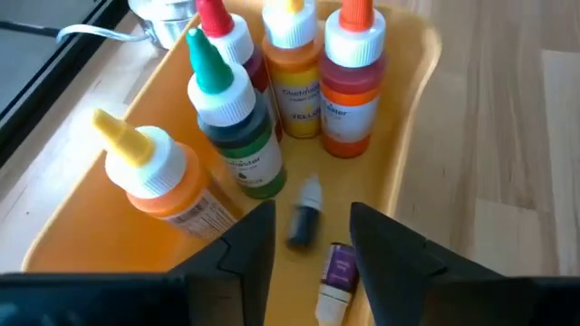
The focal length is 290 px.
[request] The red-capped bottle at pixel (224, 26): which way does the orange tray at pixel (100, 236) have to move to get there, right or left?
[reply] right
[request] Toward the orange tray at pixel (100, 236): must the green-capped dark green bottle at pixel (234, 123) shift left or right in the frame?
[reply] left
[request] Which side of the jaws is the yellow-capped orange bottle at pixel (154, 167) on in the picture, left or right?
[reply] left
[request] The green-capped dark green bottle at pixel (234, 123) remains still. In the picture, must the orange tray at pixel (100, 236) travel down or up to get to it?
[reply] up
[request] Direction in the image for moving the yellow-capped orange bottle at pixel (154, 167) to the orange tray at pixel (100, 236)? Answer up or down.
[reply] down
[request] Quick one: in the image, is the red-capped bottle at pixel (224, 26) down or up from the yellow-capped orange bottle at pixel (154, 167)?
[reply] up
